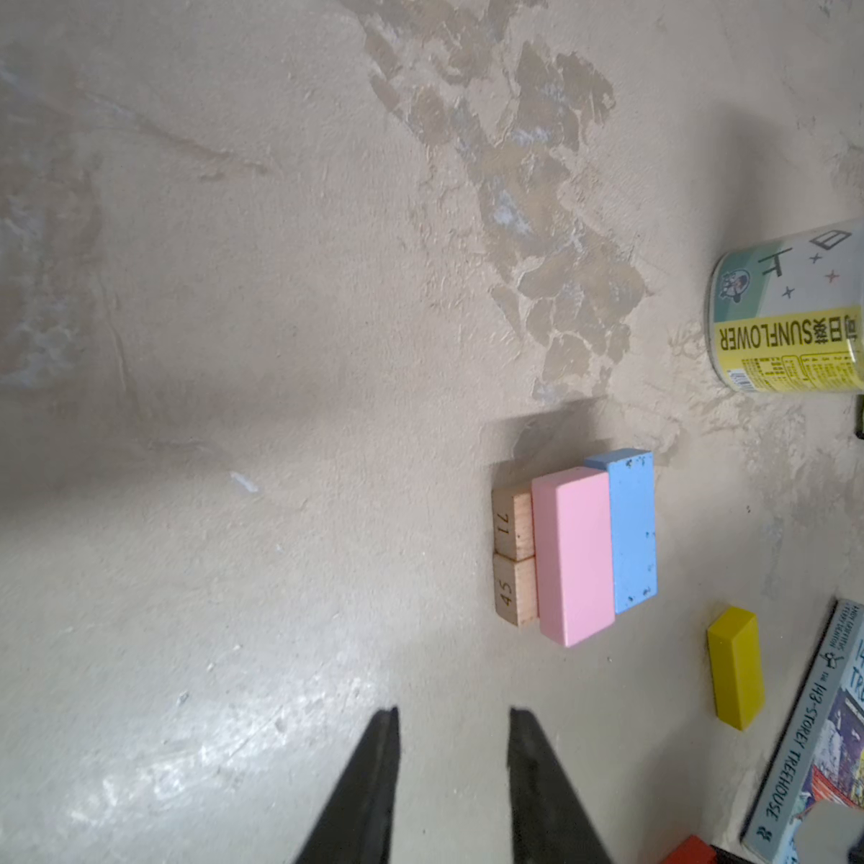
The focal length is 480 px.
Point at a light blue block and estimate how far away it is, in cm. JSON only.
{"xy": [628, 466], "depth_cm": 20.2}
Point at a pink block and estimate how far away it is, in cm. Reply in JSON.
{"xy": [571, 505], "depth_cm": 18.4}
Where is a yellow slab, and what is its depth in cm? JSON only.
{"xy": [734, 634], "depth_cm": 28.5}
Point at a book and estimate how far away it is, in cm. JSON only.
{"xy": [849, 751], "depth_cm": 36.6}
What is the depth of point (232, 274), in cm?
14.5
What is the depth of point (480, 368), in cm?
19.5
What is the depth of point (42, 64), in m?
0.12
